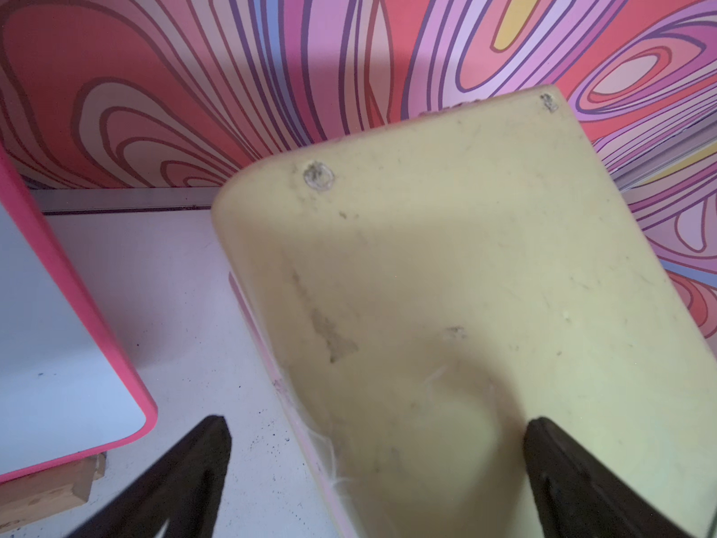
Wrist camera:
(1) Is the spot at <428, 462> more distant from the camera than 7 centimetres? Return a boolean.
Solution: true
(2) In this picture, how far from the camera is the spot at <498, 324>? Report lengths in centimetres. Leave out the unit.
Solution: 10.5
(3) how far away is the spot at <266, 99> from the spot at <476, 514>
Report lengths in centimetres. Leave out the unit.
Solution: 29.1
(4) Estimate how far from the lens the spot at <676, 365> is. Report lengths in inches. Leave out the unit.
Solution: 5.1
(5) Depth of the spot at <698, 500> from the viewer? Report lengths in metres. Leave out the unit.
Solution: 0.113
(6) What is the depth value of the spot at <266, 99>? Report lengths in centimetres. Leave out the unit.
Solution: 26.3
